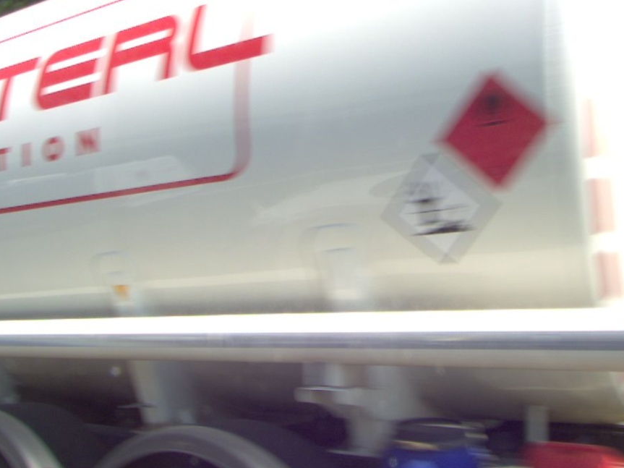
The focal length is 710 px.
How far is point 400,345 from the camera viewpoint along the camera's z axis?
2.41 m

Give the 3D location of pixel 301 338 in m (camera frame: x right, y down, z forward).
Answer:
(-0.03, 0.32, 2.20)

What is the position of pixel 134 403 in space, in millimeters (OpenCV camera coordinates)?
(-864, 793, 3407)

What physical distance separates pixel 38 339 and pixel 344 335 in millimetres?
1546

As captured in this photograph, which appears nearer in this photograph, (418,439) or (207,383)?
(207,383)

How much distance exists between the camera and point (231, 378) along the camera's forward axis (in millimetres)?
2893

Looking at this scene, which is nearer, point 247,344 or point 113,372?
point 247,344

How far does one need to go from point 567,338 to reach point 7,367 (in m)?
2.88

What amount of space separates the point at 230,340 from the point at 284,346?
9.4 inches

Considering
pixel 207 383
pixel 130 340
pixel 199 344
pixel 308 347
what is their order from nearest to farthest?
pixel 308 347, pixel 199 344, pixel 130 340, pixel 207 383

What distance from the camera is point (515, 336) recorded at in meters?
1.91

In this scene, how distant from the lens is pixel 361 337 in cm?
211

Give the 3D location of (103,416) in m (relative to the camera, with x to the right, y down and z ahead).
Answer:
(-0.98, 0.82, 3.29)

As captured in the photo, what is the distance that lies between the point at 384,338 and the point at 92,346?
4.35ft

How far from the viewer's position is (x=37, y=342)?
301 cm

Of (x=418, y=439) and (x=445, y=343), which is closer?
(x=445, y=343)

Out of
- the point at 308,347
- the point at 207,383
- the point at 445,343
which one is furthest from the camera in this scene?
the point at 207,383

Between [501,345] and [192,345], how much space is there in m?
1.07

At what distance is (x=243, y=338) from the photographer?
234cm

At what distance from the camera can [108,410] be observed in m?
3.30

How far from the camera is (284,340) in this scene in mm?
2228

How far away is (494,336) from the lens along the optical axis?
1835 millimetres

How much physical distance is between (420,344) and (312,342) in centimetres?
42
